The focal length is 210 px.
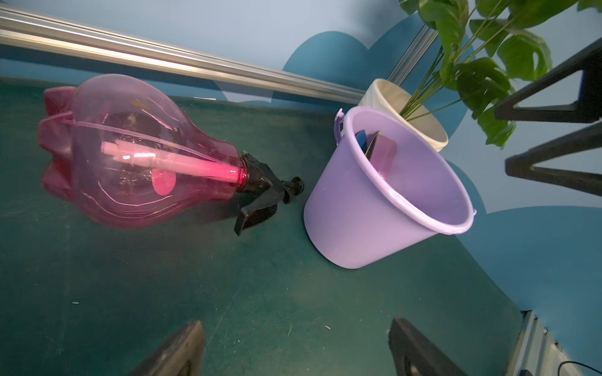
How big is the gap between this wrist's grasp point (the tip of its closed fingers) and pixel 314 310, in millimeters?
222

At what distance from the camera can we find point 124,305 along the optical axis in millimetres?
212

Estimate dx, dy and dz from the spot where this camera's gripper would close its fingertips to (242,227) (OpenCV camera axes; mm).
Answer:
(-59, -27, 131)

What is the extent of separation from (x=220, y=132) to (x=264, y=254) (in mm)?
240

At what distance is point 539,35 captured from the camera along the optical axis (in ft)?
1.14

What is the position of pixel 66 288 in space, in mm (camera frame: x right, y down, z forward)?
(-221, 75, 201)

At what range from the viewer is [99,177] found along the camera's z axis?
0.17 m

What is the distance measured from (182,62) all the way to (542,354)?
920 millimetres

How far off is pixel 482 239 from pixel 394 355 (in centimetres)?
71.7

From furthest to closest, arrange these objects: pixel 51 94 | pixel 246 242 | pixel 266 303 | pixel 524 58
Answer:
1. pixel 524 58
2. pixel 246 242
3. pixel 266 303
4. pixel 51 94

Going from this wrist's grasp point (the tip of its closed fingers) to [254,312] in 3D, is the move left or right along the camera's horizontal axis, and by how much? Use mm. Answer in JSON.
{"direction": "left", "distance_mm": 53}

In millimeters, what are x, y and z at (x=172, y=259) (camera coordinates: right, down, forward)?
(-149, 62, 253)

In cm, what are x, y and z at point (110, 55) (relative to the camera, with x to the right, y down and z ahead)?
(-26.1, -19.6, 29.5)

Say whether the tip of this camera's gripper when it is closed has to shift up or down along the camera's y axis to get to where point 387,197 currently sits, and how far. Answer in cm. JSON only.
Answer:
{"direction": "up", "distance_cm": 5.6}

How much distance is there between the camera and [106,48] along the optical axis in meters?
0.29

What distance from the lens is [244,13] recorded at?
1.244 ft

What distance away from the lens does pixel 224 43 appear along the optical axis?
40.0 cm

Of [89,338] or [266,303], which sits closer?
[89,338]

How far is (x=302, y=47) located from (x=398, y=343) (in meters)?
0.55

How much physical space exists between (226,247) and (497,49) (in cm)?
62.3

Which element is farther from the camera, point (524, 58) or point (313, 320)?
point (524, 58)

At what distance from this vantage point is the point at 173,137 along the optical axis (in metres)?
0.21

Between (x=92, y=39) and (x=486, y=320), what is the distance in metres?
0.83

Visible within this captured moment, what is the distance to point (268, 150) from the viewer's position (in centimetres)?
43.5

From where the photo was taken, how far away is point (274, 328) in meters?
0.26

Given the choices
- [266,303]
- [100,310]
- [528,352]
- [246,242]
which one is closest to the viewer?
[100,310]

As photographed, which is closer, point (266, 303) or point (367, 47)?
point (266, 303)
